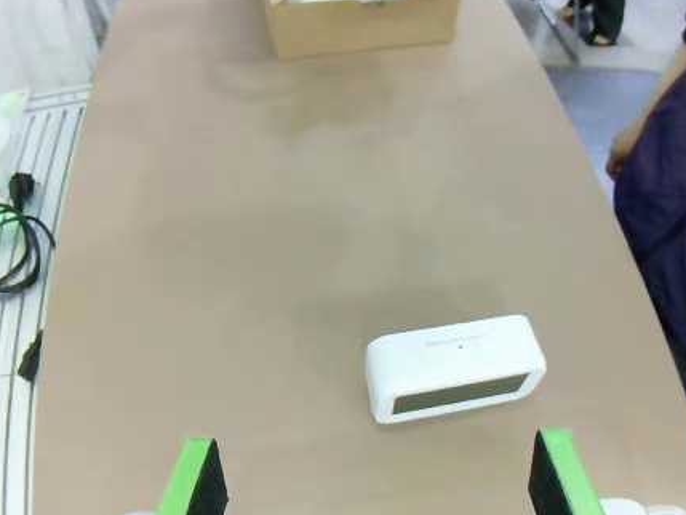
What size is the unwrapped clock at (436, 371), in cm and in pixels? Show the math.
Physical span: about 13.7 cm
Endpoints: (366, 383), (543, 354)
Apparent span = sqrt((543 - 366)^2 + (383 - 354)^2) = 179 px
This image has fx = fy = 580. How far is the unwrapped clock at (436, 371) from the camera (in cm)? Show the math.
Distance = focal length * physical span / apparent span = 580 * 13.7 / 179 = 44.4 cm
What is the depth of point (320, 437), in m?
0.463
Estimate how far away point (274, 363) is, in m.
0.495
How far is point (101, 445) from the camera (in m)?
0.446
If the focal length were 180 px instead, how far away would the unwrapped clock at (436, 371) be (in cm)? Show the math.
Distance = focal length * physical span / apparent span = 180 * 13.7 / 179 = 13.8 cm
